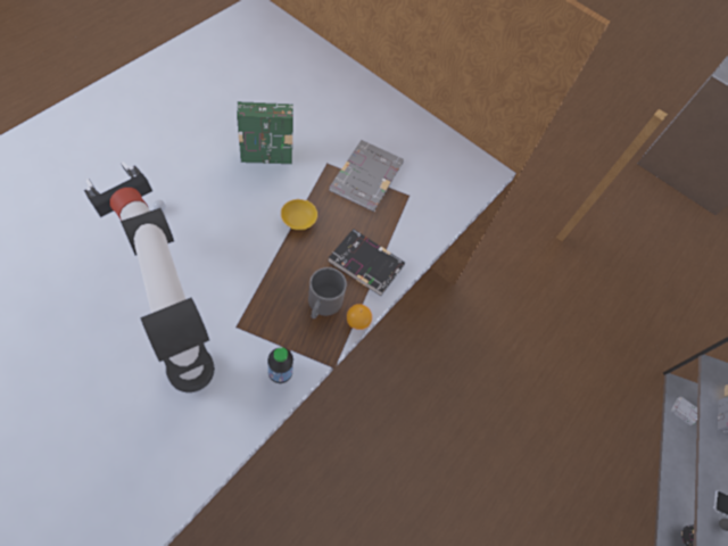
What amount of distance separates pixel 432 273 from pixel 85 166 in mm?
1433

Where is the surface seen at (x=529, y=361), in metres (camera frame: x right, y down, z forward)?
(0.685, 0.365, 2.333)

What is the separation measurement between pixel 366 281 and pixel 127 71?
1043mm

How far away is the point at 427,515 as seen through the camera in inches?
78.33

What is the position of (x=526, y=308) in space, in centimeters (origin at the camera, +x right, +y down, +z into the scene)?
(70.5, 15.6, 245.2)

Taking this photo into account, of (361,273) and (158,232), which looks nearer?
(158,232)

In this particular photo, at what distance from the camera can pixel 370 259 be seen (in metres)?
1.546

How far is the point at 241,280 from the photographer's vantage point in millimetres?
1488

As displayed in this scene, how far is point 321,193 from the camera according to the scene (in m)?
1.656

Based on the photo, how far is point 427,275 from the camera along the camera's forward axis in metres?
2.465

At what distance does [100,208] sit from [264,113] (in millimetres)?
494

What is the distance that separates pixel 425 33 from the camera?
5.490 ft

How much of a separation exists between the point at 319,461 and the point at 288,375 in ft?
2.675

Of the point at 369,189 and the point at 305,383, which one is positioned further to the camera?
the point at 369,189

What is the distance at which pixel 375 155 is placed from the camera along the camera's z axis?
1738 mm

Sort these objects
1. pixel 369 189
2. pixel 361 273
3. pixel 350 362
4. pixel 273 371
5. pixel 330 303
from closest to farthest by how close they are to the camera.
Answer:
pixel 273 371
pixel 330 303
pixel 361 273
pixel 369 189
pixel 350 362

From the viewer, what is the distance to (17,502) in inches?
46.20
